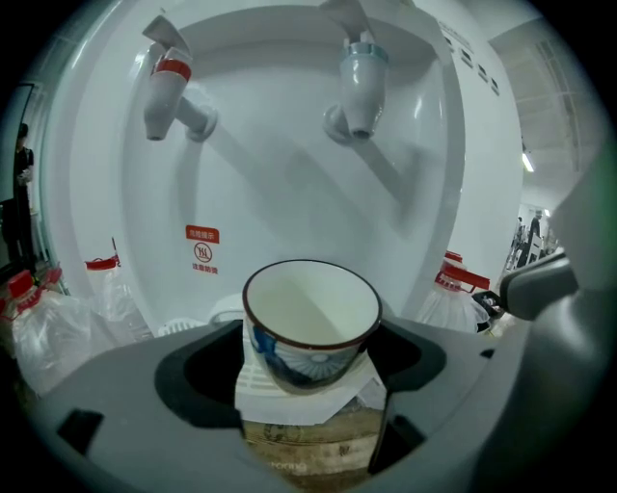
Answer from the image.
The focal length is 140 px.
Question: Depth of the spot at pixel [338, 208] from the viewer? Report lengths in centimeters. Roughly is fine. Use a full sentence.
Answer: From the viewpoint of this photo, the spot at pixel [338, 208] is 10 centimeters away.

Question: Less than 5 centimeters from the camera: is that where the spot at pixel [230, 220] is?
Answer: nope

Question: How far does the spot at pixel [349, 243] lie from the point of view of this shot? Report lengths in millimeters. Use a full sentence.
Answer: The spot at pixel [349, 243] has a depth from the camera of 111 millimeters.

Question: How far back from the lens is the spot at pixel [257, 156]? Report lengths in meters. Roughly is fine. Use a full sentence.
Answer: From where the picture was taken, the spot at pixel [257, 156] is about 0.08 meters away.

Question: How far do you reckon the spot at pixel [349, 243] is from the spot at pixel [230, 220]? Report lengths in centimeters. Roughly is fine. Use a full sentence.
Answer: A straight line from the spot at pixel [349, 243] to the spot at pixel [230, 220] would be 9 centimeters long.

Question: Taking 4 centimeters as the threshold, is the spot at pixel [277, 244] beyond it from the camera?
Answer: yep

